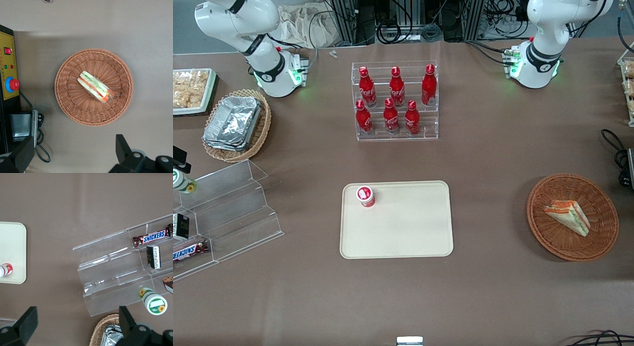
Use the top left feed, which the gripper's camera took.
Question: How far into the scene is the round reddish-brown basket seen at column 66, row 104, counting from the camera? Use a full sentence.
Answer: The range from the camera to the round reddish-brown basket seen at column 66, row 104 is 0.557 m.

Question: which is nearer, the surface at column 64, row 167 or the red button seen at column 10, row 84
Use a full sentence.
Answer: Of the surface at column 64, row 167 and the red button seen at column 10, row 84, the lower depth value goes to the red button seen at column 10, row 84.

Question: Need to know the nearer one: the sandwich seen at column 96, row 86 or the surface at column 156, row 161. Use a full sentence.
Answer: Of the sandwich seen at column 96, row 86 and the surface at column 156, row 161, the lower depth value goes to the surface at column 156, row 161.

